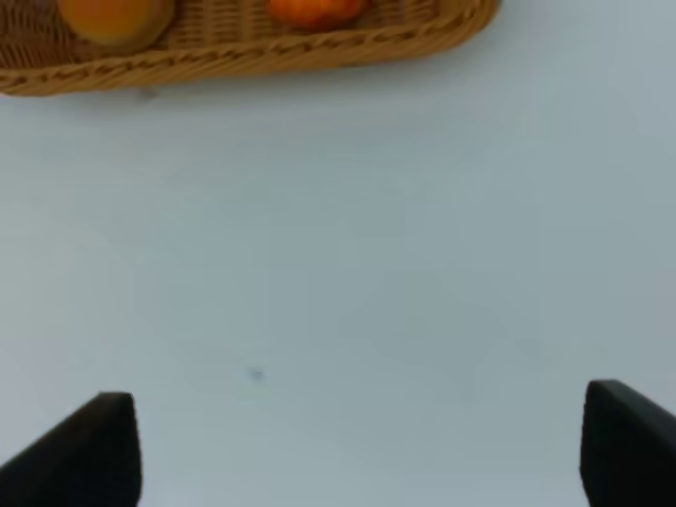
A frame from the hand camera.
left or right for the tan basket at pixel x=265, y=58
Left.
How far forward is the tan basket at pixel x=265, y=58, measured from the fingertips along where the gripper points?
Around 252 millimetres.
